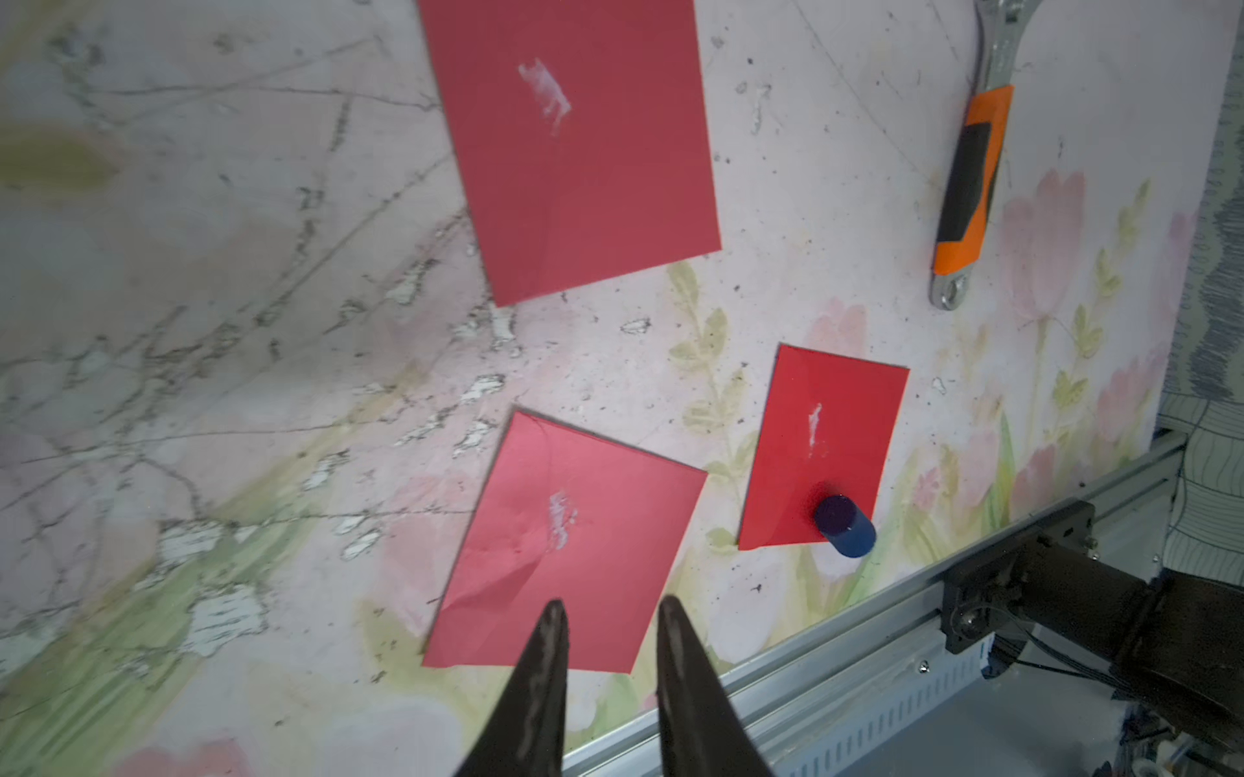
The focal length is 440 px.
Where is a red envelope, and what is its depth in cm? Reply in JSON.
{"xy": [836, 397], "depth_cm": 25.7}
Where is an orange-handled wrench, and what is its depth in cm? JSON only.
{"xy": [991, 82], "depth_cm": 24.6}
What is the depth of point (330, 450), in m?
0.160
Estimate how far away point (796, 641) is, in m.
0.284
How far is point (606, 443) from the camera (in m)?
0.203
